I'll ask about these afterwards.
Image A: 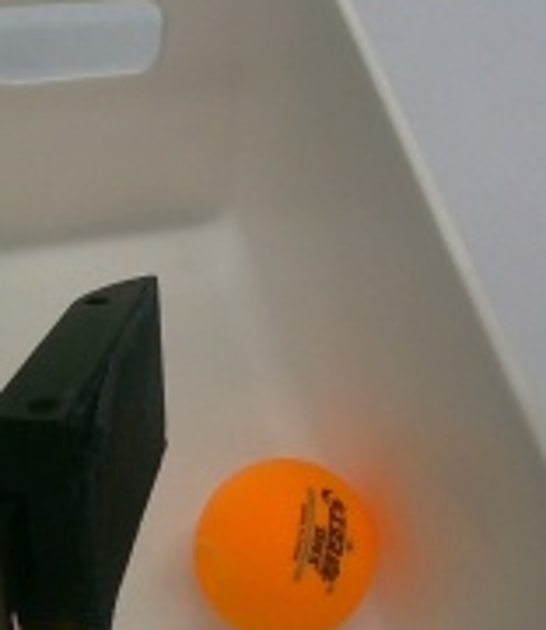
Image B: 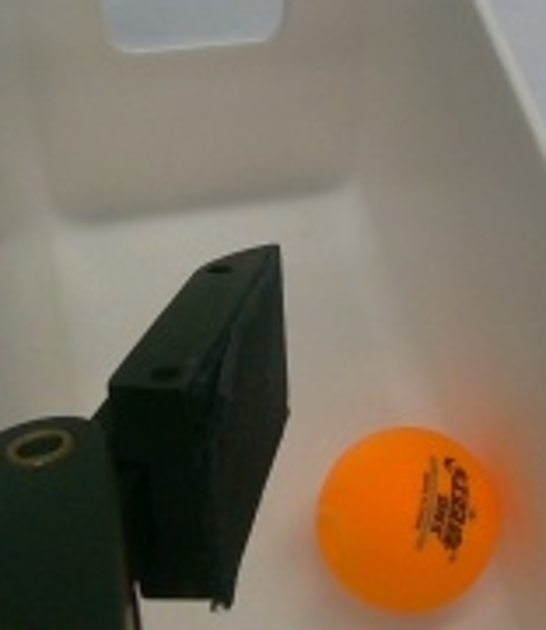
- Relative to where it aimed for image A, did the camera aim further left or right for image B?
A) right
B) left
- B
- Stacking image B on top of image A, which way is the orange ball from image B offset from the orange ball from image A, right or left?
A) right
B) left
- A
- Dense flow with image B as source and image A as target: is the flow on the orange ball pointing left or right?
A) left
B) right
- A
